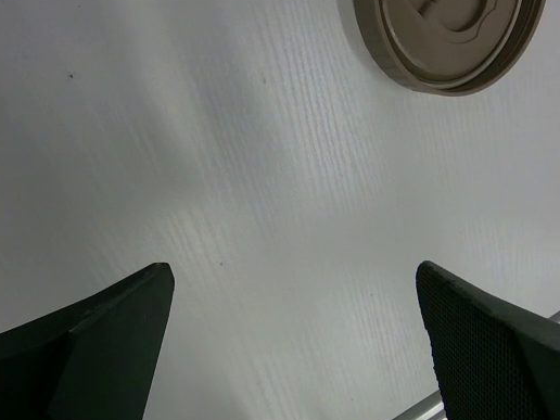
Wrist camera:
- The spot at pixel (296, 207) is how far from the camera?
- roughly 0.235 meters
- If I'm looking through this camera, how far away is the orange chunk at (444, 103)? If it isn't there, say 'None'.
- None
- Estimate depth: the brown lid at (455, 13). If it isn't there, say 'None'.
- roughly 0.232 meters
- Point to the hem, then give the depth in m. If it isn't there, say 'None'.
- None
